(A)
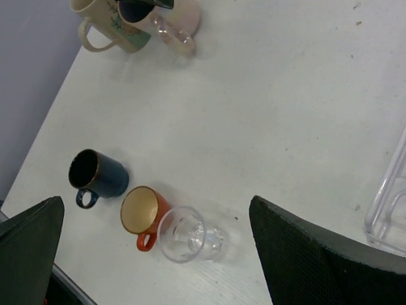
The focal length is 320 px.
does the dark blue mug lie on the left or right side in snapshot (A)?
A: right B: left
B: left
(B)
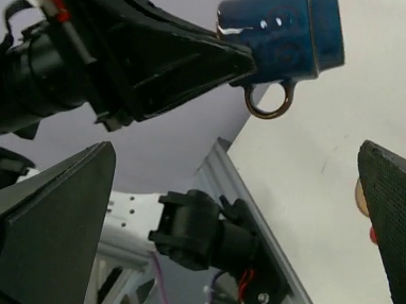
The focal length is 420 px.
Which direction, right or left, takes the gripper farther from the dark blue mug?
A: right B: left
B: left
